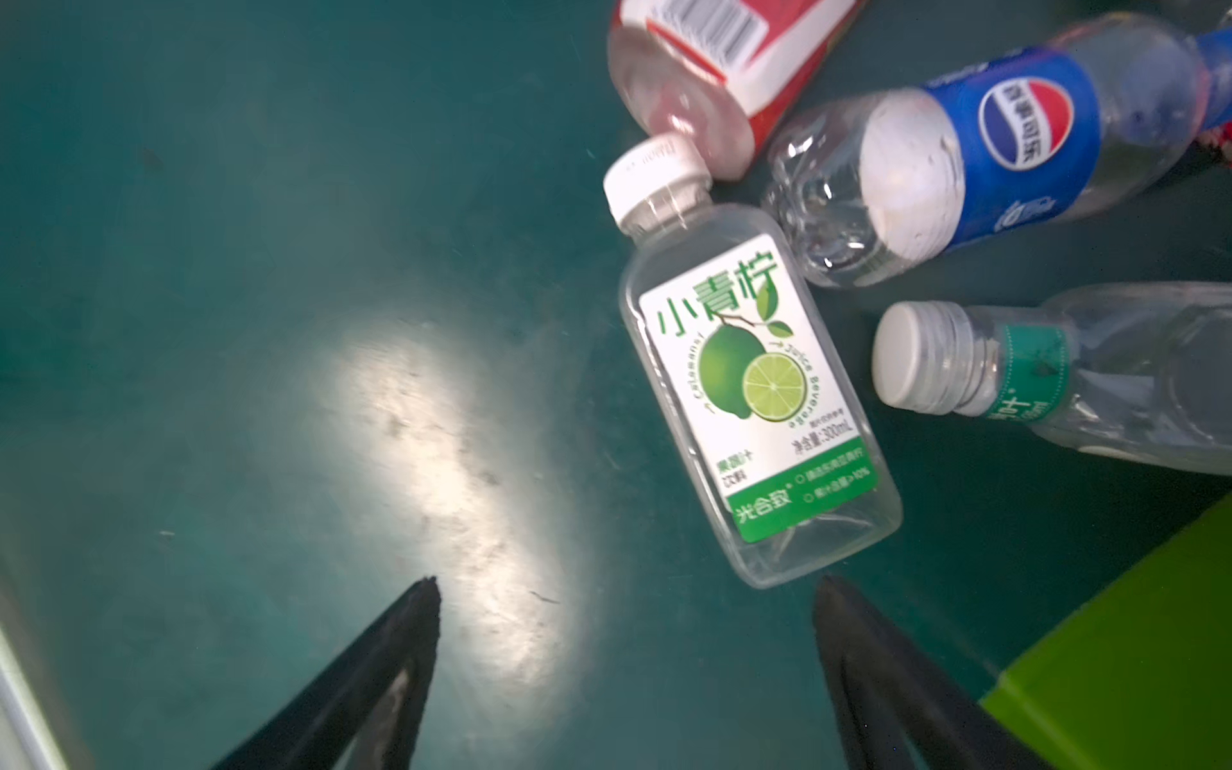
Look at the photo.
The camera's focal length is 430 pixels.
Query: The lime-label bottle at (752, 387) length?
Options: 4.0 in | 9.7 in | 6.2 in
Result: 6.2 in
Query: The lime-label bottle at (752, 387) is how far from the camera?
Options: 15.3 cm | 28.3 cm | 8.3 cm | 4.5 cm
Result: 15.3 cm
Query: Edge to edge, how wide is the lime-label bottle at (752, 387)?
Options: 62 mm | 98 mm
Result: 62 mm
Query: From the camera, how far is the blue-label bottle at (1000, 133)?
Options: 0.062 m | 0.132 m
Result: 0.132 m
